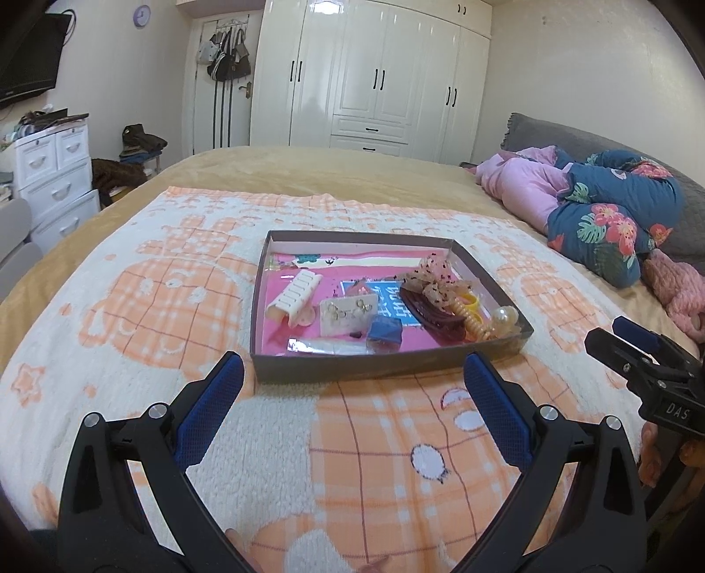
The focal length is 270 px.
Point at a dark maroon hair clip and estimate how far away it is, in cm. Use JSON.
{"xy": [430, 315], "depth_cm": 30.3}
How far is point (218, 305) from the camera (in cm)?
28.3
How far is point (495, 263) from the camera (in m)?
0.46
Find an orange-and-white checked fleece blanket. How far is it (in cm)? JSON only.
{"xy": [132, 309], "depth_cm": 24.6}
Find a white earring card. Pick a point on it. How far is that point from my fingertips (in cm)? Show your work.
Where the fingertips would meet: pixel (351, 351), depth ≈ 13.1 cm
White earring card: pixel (348, 314), depth ≈ 27.1 cm
Forward = object depth − fingertip depth = 27.1 − 13.1 = 14.0 cm
Right of the fingertips ≈ -0.3 cm
Down from the fingertips ≈ -0.1 cm
Distance = √(forward² + right² + down²) = √(14.0² + (-0.3)² + (-0.1)²) = 14.0 cm
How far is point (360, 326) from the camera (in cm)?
27.9
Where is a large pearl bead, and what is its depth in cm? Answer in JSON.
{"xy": [506, 316], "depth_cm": 27.5}
